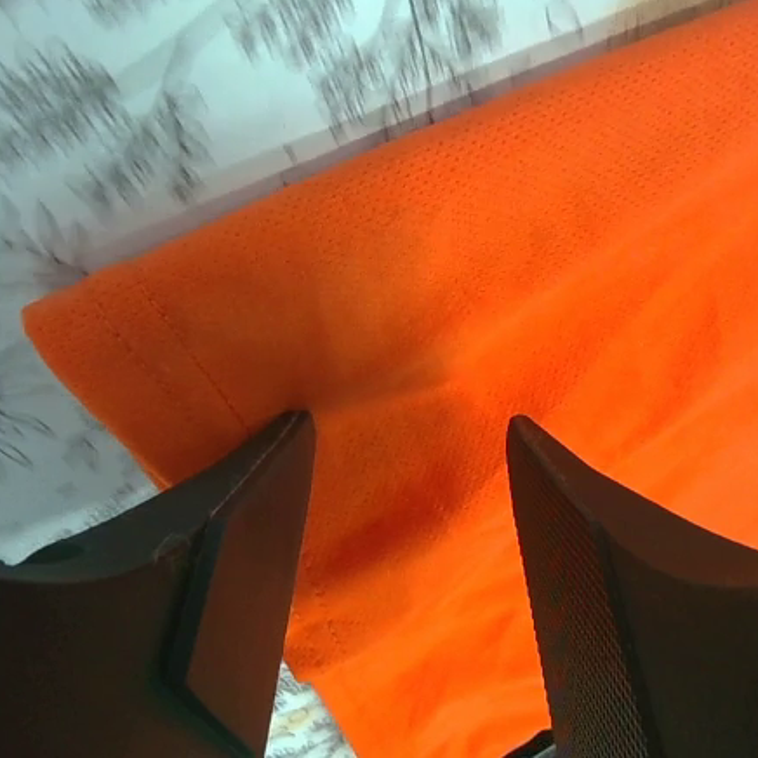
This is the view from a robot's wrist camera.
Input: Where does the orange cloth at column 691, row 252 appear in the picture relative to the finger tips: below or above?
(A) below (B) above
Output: B
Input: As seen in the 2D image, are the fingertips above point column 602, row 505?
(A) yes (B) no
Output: A
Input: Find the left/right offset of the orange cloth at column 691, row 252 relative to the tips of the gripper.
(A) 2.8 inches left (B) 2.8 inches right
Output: B
